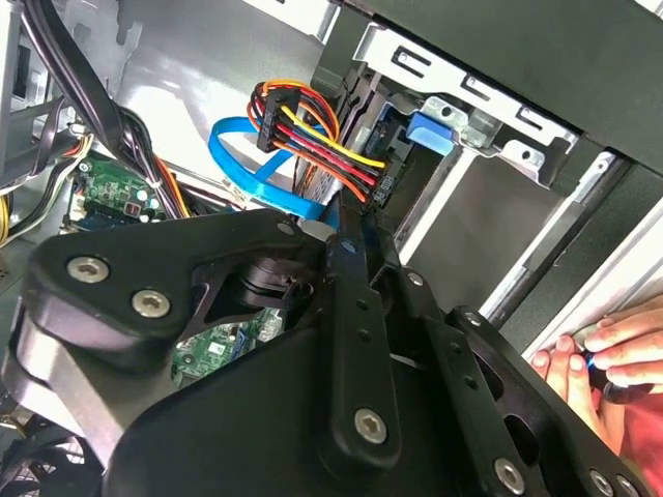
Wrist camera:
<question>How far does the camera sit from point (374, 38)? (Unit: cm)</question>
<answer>12.4 cm.</answer>
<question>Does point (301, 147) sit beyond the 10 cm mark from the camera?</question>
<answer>Yes.</answer>
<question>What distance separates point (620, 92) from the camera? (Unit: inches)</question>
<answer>5.1 in.</answer>
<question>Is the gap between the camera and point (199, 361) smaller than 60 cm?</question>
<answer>Yes.</answer>
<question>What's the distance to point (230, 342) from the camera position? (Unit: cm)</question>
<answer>37.4 cm.</answer>
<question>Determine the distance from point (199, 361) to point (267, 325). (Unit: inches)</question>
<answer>3.2 in.</answer>
